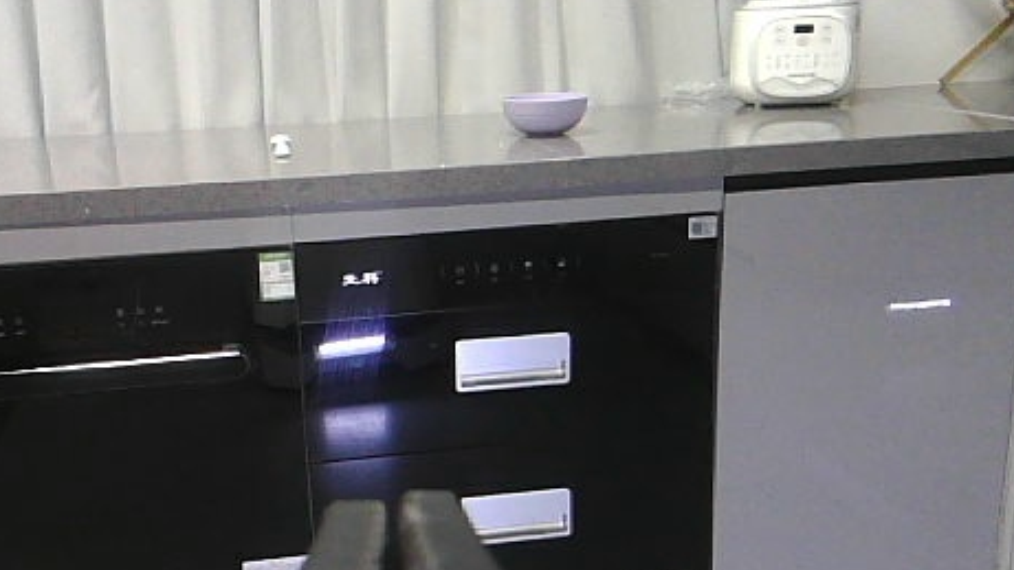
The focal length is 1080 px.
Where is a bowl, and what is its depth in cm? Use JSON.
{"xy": [537, 111], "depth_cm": 161.0}
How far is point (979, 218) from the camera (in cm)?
153.6
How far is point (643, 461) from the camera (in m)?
1.573
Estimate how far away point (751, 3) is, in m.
1.855
